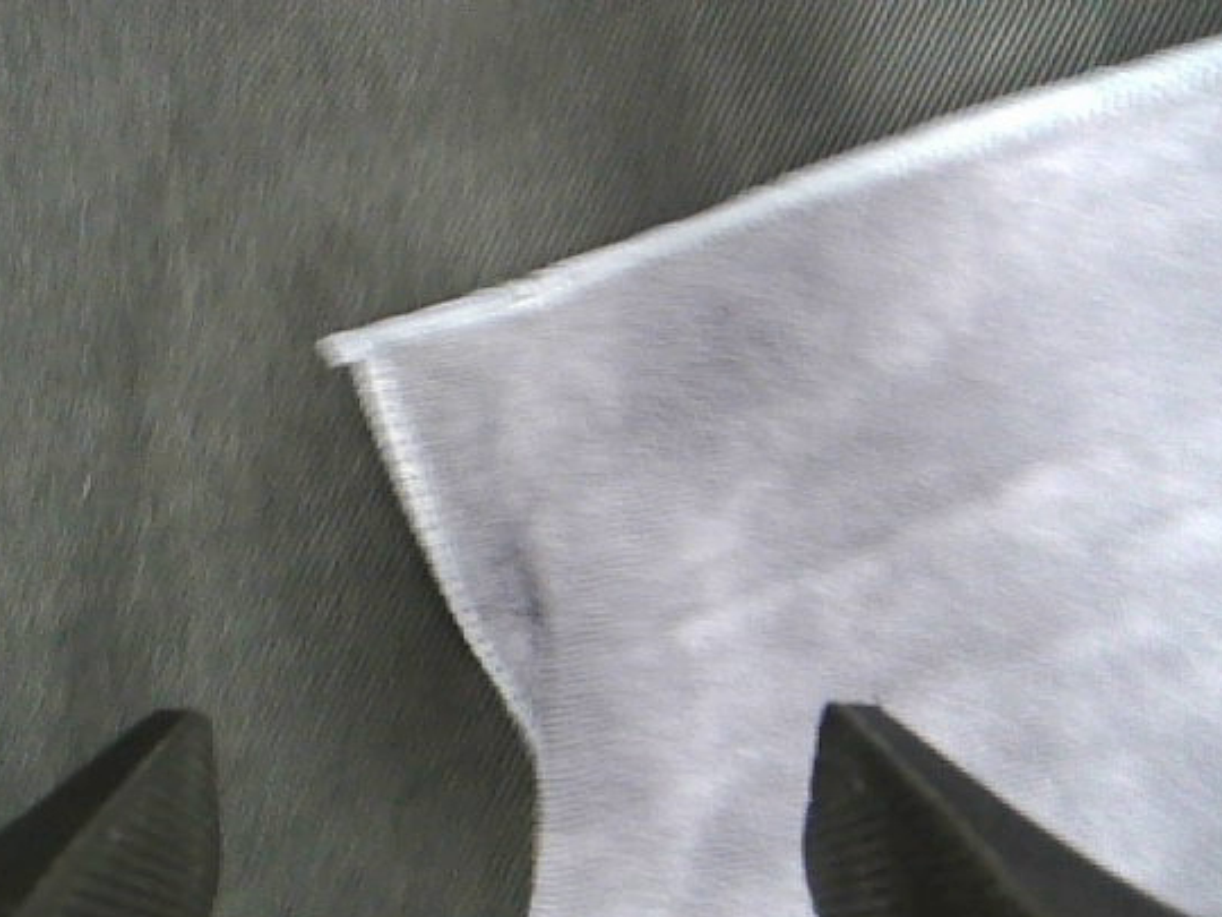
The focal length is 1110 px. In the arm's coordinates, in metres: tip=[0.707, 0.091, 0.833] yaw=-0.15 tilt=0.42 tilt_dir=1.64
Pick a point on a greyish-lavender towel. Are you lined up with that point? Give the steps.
Greyish-lavender towel: at (879, 431)
Going straight down, the gripper lands at: (546, 676)
Error right in the image ≈ 0.063 m
Error up in the image ≈ 0.050 m
Image right, in the arm's axes = (cos(yaw), sin(yaw)) = (cos(-0.15), sin(-0.15)) = (0.989, -0.149)
Image up, in the arm's axes = (-sin(yaw), cos(yaw)) = (0.149, 0.989)
Move = error right · image right + error up · image up = 0.063 · (0.989, -0.149) + 0.050 · (0.149, 0.989) = (0.070, 0.040) m
New position = tip + move = (0.707, 0.091) + (0.070, 0.040) = (0.777, 0.131) m
Distance to move = √(0.070² + 0.040²) = 0.081 m
Lined up (within 0.02 m)? 0.081 ≥ 0.02, so no
